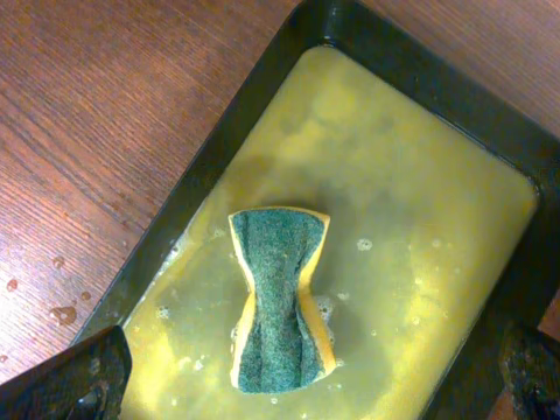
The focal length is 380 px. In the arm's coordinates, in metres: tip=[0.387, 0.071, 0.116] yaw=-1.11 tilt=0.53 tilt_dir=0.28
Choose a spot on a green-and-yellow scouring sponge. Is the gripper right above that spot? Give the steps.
Green-and-yellow scouring sponge: pixel (280, 296)
Spot straight below the gripper: (296, 291)
Gap right in the image ≈ -0.008 m
Gap up in the image ≈ -0.002 m
Image right, in the arm's axes = (cos(yaw), sin(yaw)) = (cos(-1.11), sin(-1.11)) = (0.445, -0.896)
Image up, in the arm's axes = (-sin(yaw), cos(yaw)) = (0.896, 0.445)
Move = gap right × image right + gap up × image up = -0.008 × (0.445, -0.896) + (-0.002) × (0.896, 0.445) = (-0.005, 0.006) m
New position = tip + move = (0.387, 0.071) + (-0.005, 0.006) = (0.382, 0.077) m
Length of the move = √((-0.005)² + 0.006²) = 0.008 m
Lined up (within 0.02 m)? 0.008 < 0.02, so yes
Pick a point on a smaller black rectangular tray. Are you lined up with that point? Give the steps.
Smaller black rectangular tray: pixel (551, 175)
Spot straight below the gripper: (296, 291)
Gap right in the image ≈ 0.150 m
Gap up in the image ≈ 0.065 m
Image right, in the arm's axes = (cos(yaw), sin(yaw)) = (cos(-1.11), sin(-1.11)) = (0.445, -0.896)
Image up, in the arm's axes = (-sin(yaw), cos(yaw)) = (0.896, 0.445)
Move = gap right × image right + gap up × image up = 0.150 × (0.445, -0.896) + 0.065 × (0.896, 0.445) = (0.125, -0.105) m
New position = tip + move = (0.387, 0.071) + (0.125, -0.105) = (0.512, -0.034) m
Length of the move = √(0.125² + (-0.105)²) = 0.163 m
Lined up (within 0.02 m)? 0.163 ≥ 0.02, so no
